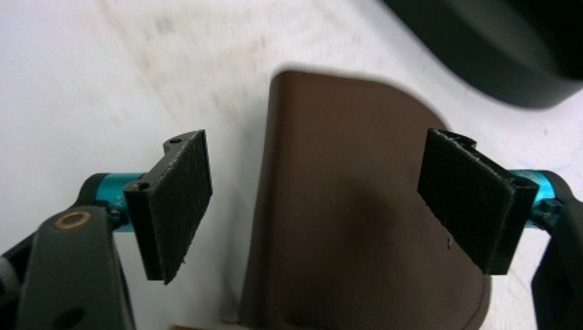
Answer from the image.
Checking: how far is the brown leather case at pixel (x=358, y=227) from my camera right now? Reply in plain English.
11.4 centimeters.
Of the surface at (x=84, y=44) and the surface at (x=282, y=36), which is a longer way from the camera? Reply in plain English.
It would be the surface at (x=282, y=36).
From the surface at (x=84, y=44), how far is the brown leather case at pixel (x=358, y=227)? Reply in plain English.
About 14.5 centimeters, straight-line.
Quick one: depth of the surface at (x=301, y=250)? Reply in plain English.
The depth is 10.2 centimeters.
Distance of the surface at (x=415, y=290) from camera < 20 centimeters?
Yes.
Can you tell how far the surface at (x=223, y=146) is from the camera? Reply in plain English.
Its depth is about 13.1 centimeters.
